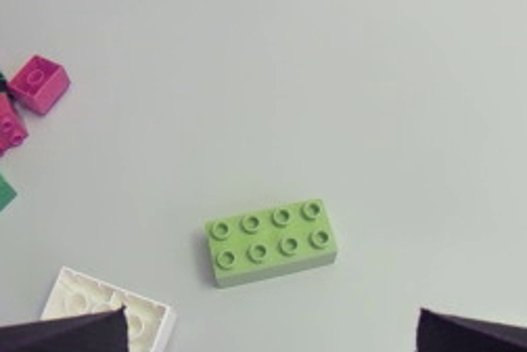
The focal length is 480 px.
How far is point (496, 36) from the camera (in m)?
0.335
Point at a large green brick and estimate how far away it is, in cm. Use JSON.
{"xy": [277, 242], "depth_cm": 23.8}
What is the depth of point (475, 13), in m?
0.347
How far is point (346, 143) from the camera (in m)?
0.287
